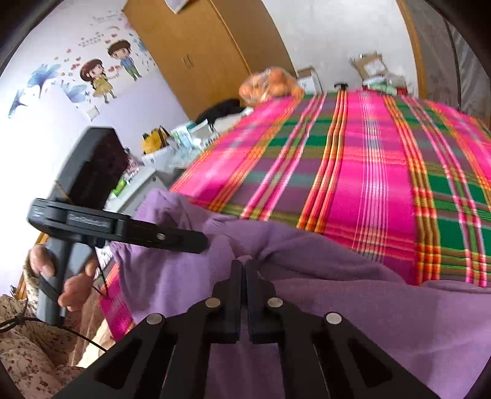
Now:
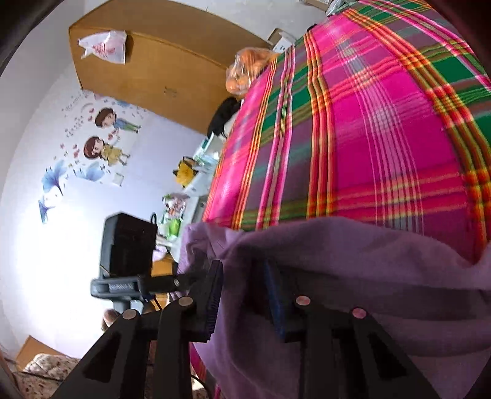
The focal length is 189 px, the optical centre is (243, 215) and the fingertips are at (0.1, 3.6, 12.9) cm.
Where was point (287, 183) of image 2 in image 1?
[282, 197]
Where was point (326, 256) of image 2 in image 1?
[307, 260]
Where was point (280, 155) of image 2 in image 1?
[282, 173]
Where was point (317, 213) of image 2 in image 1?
[306, 229]
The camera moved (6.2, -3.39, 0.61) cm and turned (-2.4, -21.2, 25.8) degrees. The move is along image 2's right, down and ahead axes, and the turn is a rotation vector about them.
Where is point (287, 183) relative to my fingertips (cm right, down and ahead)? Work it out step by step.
Match in image 1: (282, 197)
Lens distortion: small
With the camera's turn undone = (282, 197) rotated by (2.4, 21.2, -25.8) degrees = (346, 151)
Disparity in x = 346 - 287 = 59 px
Pixels from centre = 346 - 243 = 103 px
Depth = (focal length * move right - pixels from centre * move ahead) / disparity = (189 * 6.2 - 103 * 0.61) / 59 = (1171.8 - 62.83) / 59 = 1108.97 / 59 = 18.8 cm
Right of the camera ≈ 4.5 cm
Down from the camera ≈ -3.3 cm
Offset = (right, down, depth) - fingertips = (4.5, -3.3, 18.8) - (0.1, 3.6, 12.9) = (4.4, -6.9, 5.9) cm
Is that point where the fingertips would close? no
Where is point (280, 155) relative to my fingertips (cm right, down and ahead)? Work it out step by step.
Match in image 1: (282, 173)
Lens distortion: small
With the camera's turn undone = (282, 173) rotated by (2.4, 21.2, -25.8) degrees = (334, 126)
Disparity in x = 334 - 280 = 54 px
Pixels from centre = 334 - 243 = 91 px
Depth = (focal length * move right - pixels from centre * move ahead) / disparity = (189 * 6.2 - 91 * 0.61) / 54 = (1171.8 - 55.51) / 54 = 1116.29 / 54 = 20.7 cm
Right of the camera ≈ 4.3 cm
Down from the camera ≈ -6.9 cm
Offset = (right, down, depth) - fingertips = (4.3, -6.9, 20.7) - (0.1, 3.6, 12.9) = (4.2, -10.5, 7.8) cm
Is that point where the fingertips would close? no
